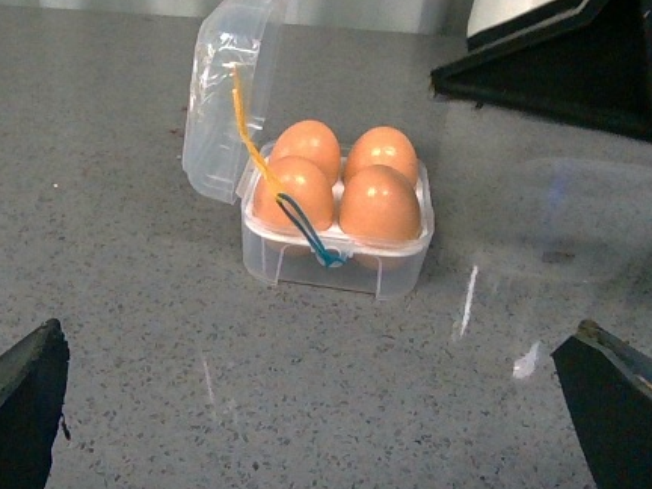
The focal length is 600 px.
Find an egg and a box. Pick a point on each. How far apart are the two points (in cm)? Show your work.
Egg: pixel (308, 139), depth ≈ 33.1 cm
Box: pixel (240, 32), depth ≈ 25.6 cm
Gap in the image plane ≈ 5.0 cm
Depth gap = 33.1 - 25.6 = 7.5 cm
Total distance = √(gap in the image plane² + depth gap²) = √(5.0² + 7.5²) = 9.0 cm
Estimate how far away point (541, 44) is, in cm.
21.5
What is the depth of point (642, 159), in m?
0.466
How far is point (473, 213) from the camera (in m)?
0.386
